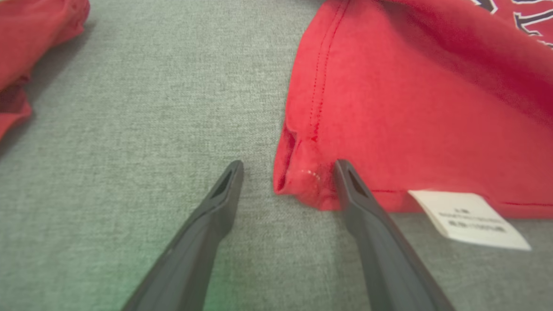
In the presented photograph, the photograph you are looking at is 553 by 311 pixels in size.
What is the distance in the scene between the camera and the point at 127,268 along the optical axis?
0.083 metres

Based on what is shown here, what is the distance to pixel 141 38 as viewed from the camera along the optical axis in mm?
140

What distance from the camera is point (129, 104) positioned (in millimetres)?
114

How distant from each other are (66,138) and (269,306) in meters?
0.116

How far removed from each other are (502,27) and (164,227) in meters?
0.187

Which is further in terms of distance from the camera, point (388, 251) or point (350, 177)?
point (350, 177)

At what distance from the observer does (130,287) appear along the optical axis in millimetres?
81

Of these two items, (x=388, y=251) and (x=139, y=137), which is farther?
(x=139, y=137)

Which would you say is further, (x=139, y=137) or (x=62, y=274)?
(x=139, y=137)

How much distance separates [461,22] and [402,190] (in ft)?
0.327

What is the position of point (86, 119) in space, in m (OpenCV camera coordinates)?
(-0.091, -0.017, 0.110)

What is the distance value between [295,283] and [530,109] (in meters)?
0.159

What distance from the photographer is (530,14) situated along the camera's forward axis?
167 mm

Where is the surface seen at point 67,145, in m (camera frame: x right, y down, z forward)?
(-0.095, -0.005, 0.103)

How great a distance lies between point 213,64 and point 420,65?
0.120 m

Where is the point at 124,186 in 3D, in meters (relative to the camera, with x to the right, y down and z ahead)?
(-0.064, 0.013, 0.096)

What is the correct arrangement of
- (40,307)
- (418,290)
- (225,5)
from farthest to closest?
(225,5), (40,307), (418,290)

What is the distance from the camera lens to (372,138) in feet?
0.355

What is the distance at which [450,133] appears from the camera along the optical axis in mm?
110

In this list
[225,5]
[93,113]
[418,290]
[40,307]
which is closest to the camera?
[418,290]

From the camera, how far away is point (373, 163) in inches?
4.03

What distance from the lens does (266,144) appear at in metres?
0.107

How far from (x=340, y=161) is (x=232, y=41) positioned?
101mm
